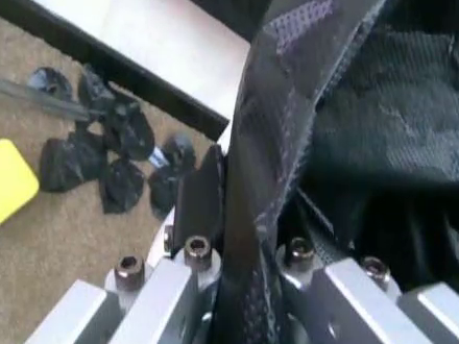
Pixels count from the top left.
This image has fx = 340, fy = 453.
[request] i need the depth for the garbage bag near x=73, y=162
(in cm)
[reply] About 49.5 cm
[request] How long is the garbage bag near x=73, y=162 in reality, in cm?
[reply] About 9.7 cm
